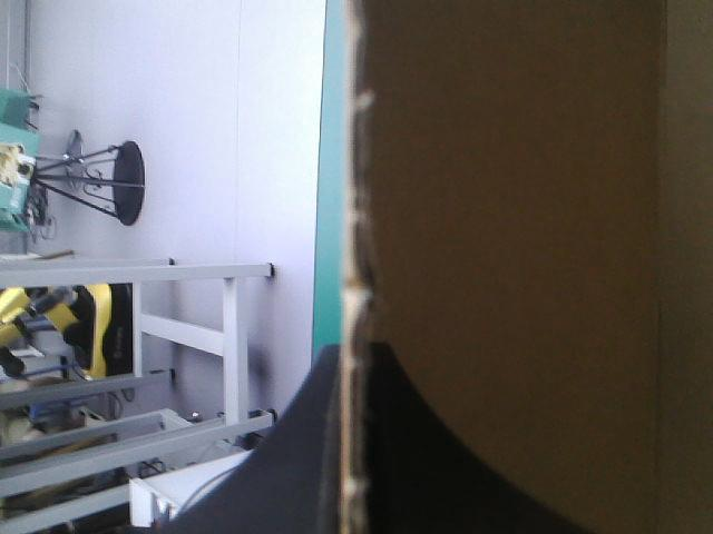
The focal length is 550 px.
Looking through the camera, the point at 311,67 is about 181.4 centimetres away.
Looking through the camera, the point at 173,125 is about 259.5 centimetres away.
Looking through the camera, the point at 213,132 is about 230.7 centimetres away.
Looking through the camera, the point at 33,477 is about 161.3 centimetres away.
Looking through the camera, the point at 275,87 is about 196.4 centimetres away.
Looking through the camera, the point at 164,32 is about 266.2 centimetres away.
